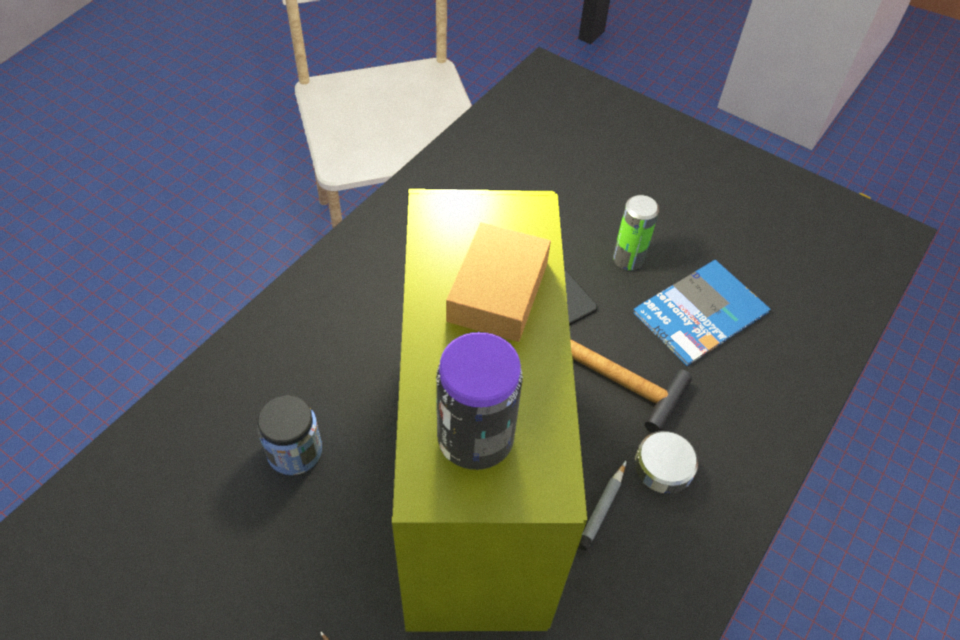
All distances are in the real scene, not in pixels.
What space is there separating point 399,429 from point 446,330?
0.131 metres

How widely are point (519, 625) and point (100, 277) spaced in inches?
73.01

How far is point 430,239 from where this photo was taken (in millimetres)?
1001

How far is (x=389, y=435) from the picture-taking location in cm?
123.7

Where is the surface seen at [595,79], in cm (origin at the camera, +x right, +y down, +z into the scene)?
(23.7, -49.4, 173.7)

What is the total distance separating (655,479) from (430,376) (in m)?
0.443

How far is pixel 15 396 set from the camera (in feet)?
7.190

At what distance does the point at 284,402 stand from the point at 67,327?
4.802 ft

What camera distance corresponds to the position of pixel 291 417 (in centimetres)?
113.7

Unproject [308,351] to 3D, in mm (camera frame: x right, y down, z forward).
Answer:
(-268, 49, 1319)

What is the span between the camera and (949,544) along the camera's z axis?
80.33 inches

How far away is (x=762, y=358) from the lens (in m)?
1.340

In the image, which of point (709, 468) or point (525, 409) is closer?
point (525, 409)

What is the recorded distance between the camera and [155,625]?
42.00 inches

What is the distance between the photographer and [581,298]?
1388mm

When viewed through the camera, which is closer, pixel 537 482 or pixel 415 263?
pixel 537 482

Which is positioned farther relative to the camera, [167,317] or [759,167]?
[167,317]
